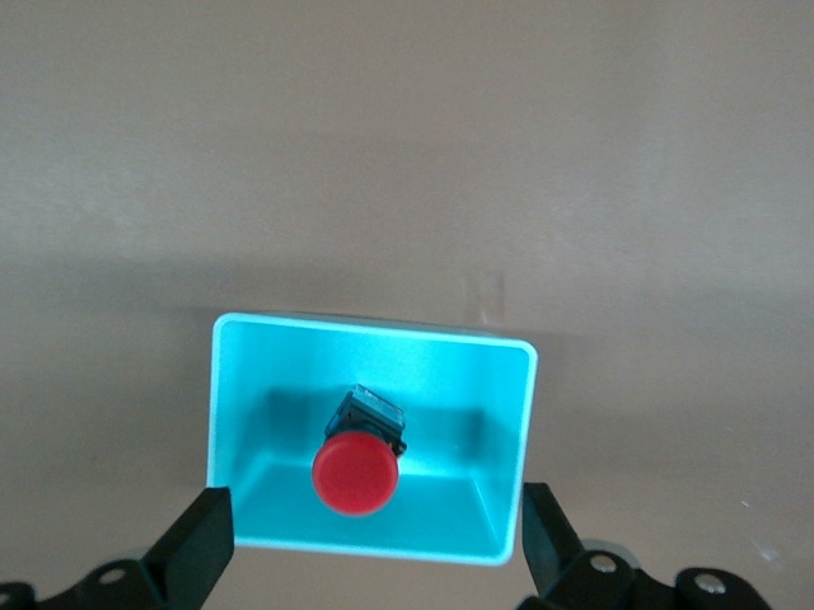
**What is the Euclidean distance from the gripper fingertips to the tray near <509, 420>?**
0.10 m

